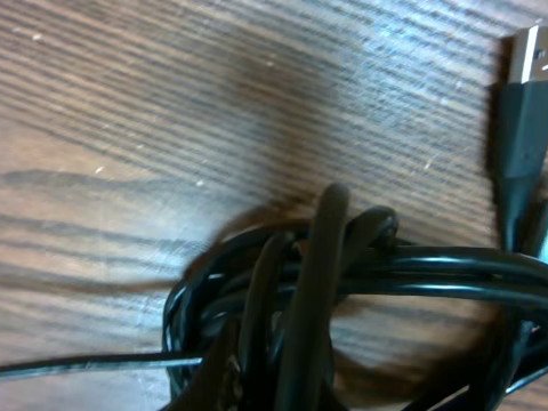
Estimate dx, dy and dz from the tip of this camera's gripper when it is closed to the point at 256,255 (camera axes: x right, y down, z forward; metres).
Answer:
(-0.003, -0.018, 0.022)

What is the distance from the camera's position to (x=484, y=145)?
10.7 centimetres

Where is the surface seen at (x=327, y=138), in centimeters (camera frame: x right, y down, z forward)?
(1.6, -2.0, 11.0)

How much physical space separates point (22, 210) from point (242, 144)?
79mm

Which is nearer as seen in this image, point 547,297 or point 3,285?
point 547,297

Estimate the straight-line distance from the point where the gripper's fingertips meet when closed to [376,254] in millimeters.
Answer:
39

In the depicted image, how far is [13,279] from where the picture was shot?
5.13 inches

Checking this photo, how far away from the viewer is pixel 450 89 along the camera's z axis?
0.104 metres

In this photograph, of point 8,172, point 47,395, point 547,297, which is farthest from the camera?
point 47,395

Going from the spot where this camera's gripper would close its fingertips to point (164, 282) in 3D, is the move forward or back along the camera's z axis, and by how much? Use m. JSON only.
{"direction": "forward", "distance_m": 0.031}

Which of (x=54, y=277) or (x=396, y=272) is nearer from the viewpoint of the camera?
(x=396, y=272)

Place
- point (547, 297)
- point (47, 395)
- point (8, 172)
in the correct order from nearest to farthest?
point (547, 297) → point (8, 172) → point (47, 395)

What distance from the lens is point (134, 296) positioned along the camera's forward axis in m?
0.129

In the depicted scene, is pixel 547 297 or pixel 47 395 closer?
pixel 547 297

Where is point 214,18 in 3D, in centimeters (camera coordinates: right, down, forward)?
(-1.7, -5.2, 10.3)

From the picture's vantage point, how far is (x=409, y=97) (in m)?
0.105

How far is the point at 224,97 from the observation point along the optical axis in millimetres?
108

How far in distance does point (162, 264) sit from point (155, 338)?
0.030 meters

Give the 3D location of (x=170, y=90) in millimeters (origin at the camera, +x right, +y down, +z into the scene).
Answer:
(-31, -34, 109)

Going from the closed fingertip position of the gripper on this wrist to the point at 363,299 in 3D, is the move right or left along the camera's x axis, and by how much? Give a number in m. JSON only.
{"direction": "right", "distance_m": 0.033}

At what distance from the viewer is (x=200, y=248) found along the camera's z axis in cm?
12.2

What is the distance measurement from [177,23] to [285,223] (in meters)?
0.066

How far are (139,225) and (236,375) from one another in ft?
0.222

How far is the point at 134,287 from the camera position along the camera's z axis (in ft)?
0.419

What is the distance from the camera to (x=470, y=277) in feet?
0.336

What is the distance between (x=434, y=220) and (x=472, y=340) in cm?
4.6

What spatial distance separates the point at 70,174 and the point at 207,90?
5.3cm
